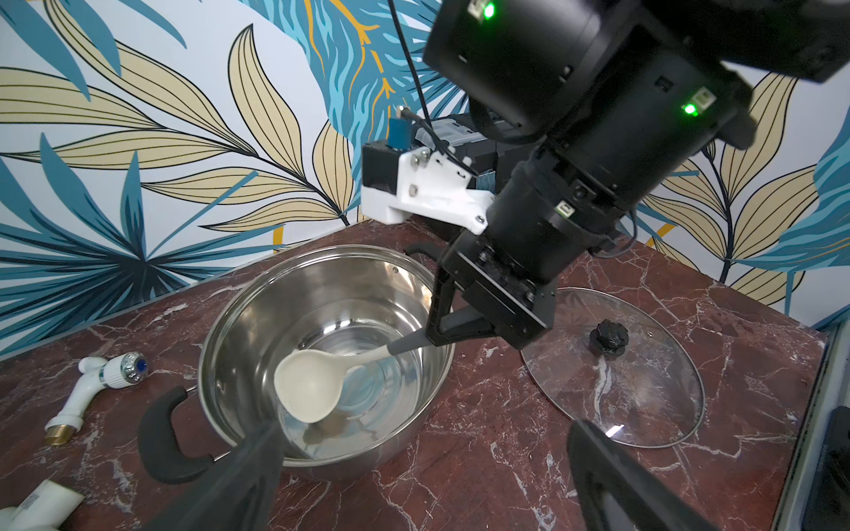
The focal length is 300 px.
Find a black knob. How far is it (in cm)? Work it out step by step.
Pixel: (609, 336)
Opposite edges: (603, 355), (614, 322)
Apparent size = sqrt((614 - 603)**2 + (355 - 322)**2) = 35 px
Physical size ~ 4.7 cm
Distance = focal length * physical size / apparent size = 300 * 4.7 / 35 = 40.3 cm
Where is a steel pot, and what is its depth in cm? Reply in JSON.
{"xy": [343, 297], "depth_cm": 44.0}
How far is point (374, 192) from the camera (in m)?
0.198
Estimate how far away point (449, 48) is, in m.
0.117
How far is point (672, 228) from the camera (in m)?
0.645
